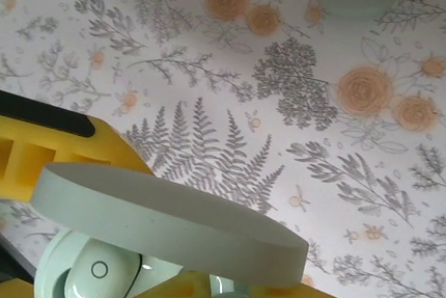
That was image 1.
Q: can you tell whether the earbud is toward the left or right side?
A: left
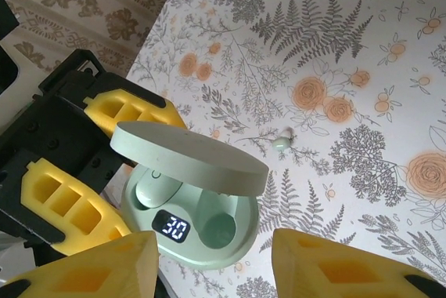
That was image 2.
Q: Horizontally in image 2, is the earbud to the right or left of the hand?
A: left
